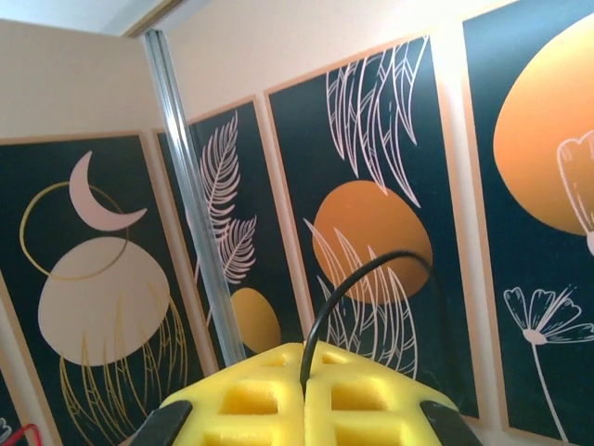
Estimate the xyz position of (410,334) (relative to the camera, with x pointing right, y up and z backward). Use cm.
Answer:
(20.1, -19.0, -64.3)

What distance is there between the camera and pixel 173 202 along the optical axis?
0.856 m

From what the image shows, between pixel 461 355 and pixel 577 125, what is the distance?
0.373 m

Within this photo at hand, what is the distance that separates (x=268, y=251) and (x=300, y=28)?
1.435 feet

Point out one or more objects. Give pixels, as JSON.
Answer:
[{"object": "thin black wire", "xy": [310, 345]}]

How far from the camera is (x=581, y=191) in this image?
444 mm

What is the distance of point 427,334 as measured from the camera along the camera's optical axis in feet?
2.042

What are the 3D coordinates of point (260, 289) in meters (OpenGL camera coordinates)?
(-0.085, -0.145, -0.854)

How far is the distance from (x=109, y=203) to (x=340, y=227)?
47.0cm

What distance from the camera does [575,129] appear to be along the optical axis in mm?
432

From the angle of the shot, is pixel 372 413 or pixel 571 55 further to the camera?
pixel 571 55

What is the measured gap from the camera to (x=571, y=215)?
45.7cm

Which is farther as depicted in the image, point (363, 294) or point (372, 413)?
point (363, 294)

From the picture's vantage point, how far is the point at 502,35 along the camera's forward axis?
45.1 cm

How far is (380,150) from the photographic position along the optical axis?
588 mm

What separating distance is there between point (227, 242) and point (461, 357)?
1.804 feet

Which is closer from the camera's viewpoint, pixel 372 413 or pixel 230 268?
pixel 372 413

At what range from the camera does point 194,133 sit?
2.786 feet
